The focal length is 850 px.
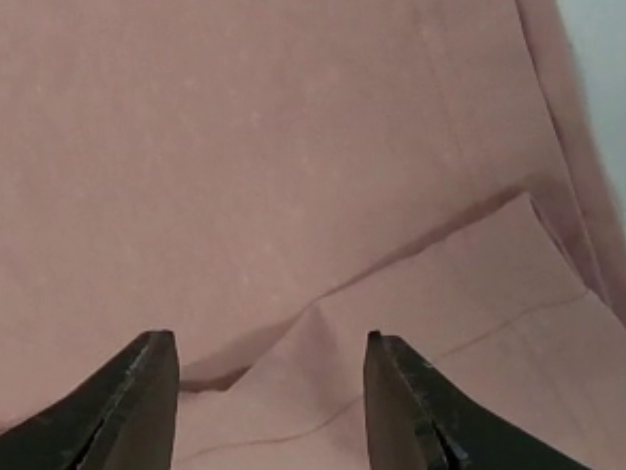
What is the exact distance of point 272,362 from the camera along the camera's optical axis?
0.263 metres

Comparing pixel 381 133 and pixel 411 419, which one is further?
pixel 381 133

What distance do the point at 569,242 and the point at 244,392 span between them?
10.8cm

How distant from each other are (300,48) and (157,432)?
14.5 centimetres

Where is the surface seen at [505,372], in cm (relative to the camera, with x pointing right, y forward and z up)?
(5.7, 25.3, -4.1)

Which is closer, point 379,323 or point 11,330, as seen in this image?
point 379,323

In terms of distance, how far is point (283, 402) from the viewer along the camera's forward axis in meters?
0.266

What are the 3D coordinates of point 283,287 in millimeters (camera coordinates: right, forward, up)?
(-9, 260, -16)

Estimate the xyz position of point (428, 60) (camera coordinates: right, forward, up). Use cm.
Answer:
(3.2, 23.6, 4.8)

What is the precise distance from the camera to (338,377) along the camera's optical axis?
0.262 meters

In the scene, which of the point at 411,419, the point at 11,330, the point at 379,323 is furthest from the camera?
the point at 11,330

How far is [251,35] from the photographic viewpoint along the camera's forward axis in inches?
9.52

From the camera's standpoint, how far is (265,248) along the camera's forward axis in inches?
10.14

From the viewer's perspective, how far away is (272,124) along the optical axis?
0.248 metres

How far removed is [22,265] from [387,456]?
189 mm

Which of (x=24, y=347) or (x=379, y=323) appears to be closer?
(x=379, y=323)

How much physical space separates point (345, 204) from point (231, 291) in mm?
46

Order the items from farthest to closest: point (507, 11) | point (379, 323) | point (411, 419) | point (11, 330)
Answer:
point (11, 330)
point (379, 323)
point (507, 11)
point (411, 419)

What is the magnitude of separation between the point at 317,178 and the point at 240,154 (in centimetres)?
2.4

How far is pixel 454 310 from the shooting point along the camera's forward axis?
250 mm

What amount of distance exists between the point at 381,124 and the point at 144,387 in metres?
0.147

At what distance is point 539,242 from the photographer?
0.241 m

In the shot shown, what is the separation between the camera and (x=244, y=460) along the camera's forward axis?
0.275 meters
